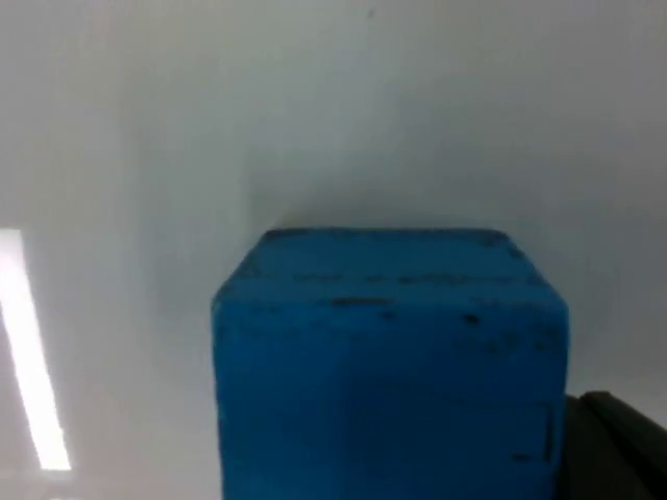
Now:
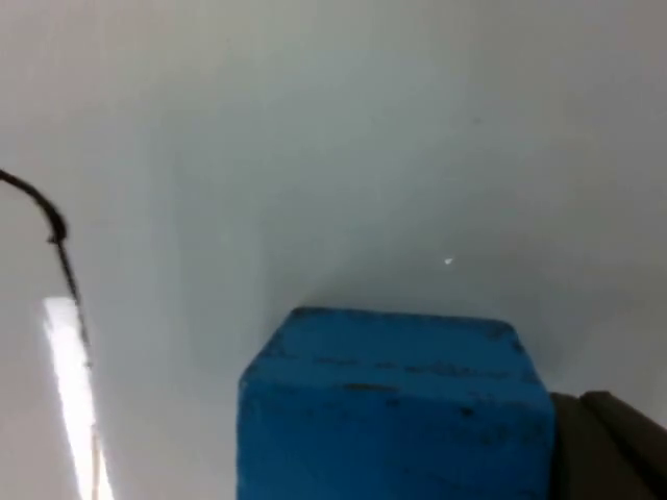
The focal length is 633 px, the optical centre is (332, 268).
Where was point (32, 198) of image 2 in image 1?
out of view
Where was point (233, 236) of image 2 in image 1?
[103, 145]
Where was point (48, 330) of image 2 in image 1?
out of view
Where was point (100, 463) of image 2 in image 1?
out of view
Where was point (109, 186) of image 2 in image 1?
out of view
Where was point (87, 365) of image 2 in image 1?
out of view
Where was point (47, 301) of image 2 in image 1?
out of view
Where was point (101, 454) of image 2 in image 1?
out of view
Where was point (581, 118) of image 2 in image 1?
[476, 18]
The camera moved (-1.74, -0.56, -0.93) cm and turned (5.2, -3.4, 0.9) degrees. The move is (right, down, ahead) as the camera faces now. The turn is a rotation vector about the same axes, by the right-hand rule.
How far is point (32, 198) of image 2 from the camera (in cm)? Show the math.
Match in image 1: out of view, so can't triangulate
Depth ≈ 15.7 cm
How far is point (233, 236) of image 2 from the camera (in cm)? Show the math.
Match in image 1: (103, 145)
Lens distortion: small
With the camera's turn undone = (103, 145) rotated by (-5.2, 3.4, -0.9) degrees = (146, 209)
Disparity in x = 146 − 233 = -87 px
Pixels from centre = 146 − 332 = -186 px
Depth = (focal length × move right − pixels from centre × move ahead) / disparity = (633 × (-1.74) − (-186) × (-0.93)) / (-87) = (-1101.42 − 172.98) / (-87) = -1274.4 / (-87) = 14.6 cm
